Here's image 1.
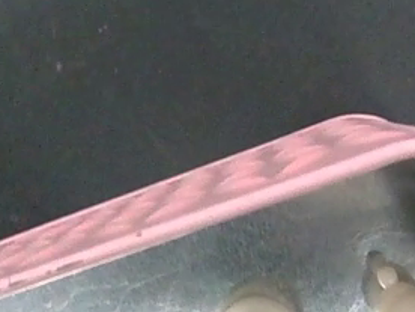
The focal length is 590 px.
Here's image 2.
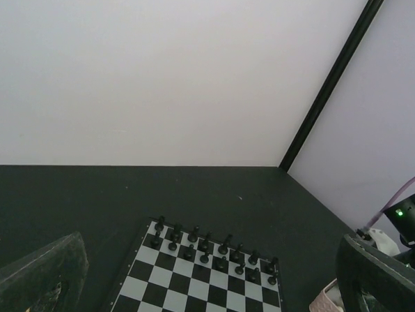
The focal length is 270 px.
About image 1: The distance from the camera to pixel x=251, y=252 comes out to 113 mm.
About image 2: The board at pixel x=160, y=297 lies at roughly 394 mm from the camera.
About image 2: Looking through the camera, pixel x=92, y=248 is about 444 mm away.
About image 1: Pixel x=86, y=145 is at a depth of 116 mm.
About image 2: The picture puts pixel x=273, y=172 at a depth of 946 mm.
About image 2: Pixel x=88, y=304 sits 366 mm from the camera.
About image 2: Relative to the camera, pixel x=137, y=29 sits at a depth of 542 mm.
